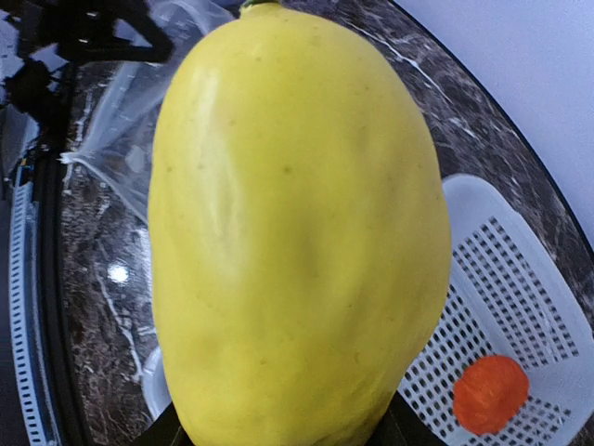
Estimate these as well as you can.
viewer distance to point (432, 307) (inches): 3
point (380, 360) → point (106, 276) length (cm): 39
